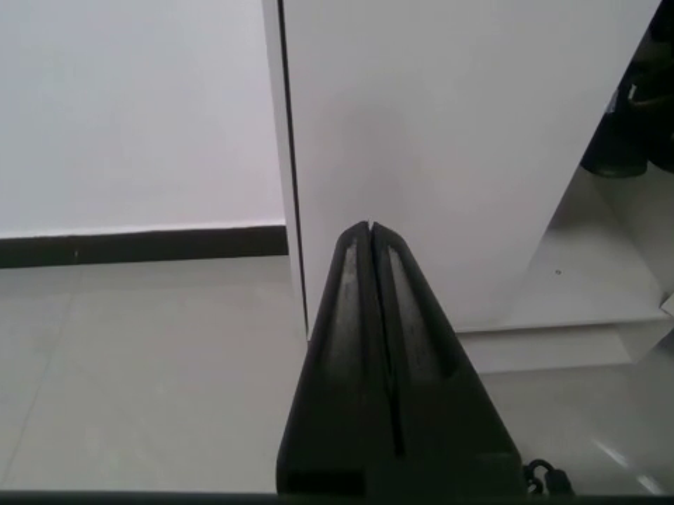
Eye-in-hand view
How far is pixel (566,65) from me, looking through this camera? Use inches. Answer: about 10.2 in
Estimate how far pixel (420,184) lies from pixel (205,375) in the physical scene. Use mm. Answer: about 367 mm
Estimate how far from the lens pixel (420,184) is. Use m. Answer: about 0.315 m
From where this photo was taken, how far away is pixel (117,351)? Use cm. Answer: about 55.6 cm
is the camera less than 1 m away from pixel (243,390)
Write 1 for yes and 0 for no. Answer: 1
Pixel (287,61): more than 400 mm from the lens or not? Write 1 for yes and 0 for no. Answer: 0
